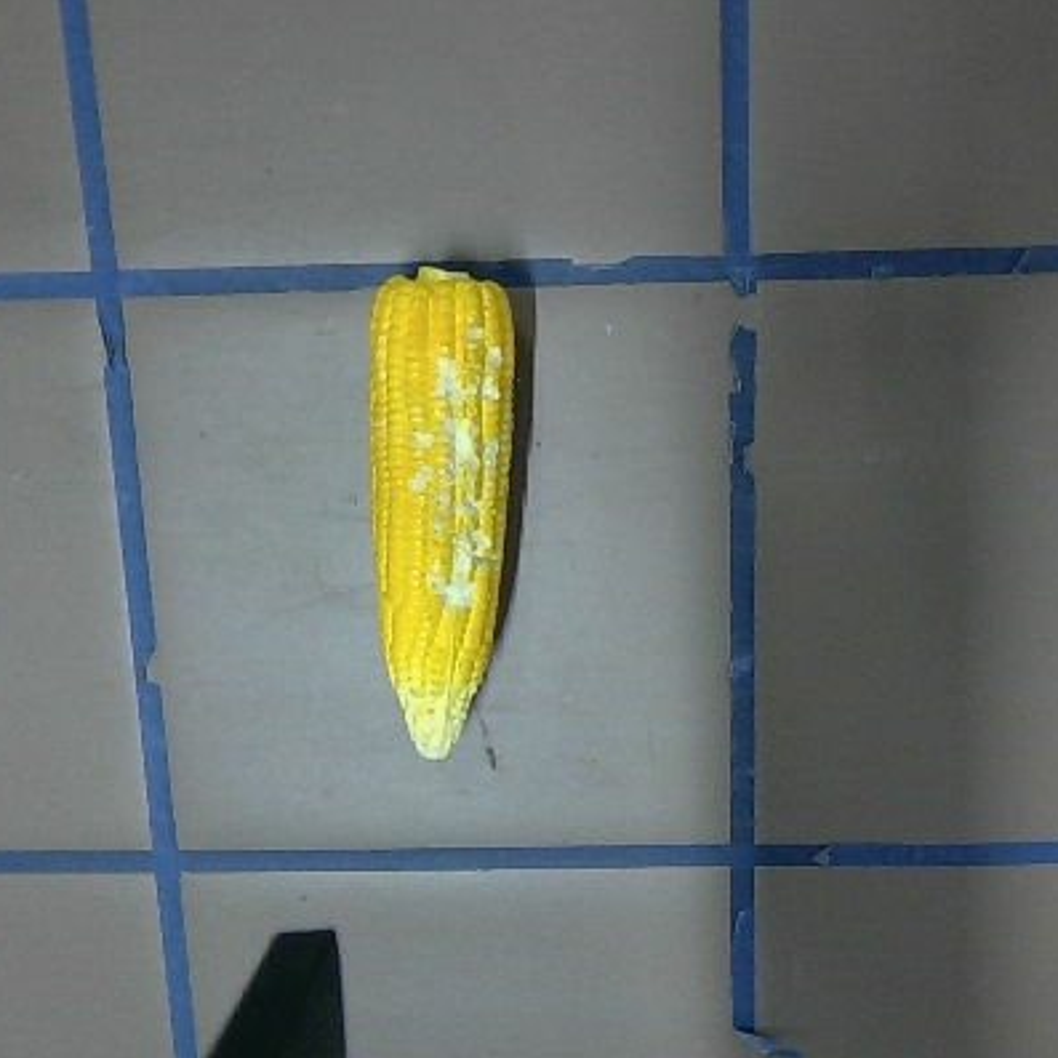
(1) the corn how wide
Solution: 4.6 centimetres
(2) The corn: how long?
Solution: 18.3 centimetres
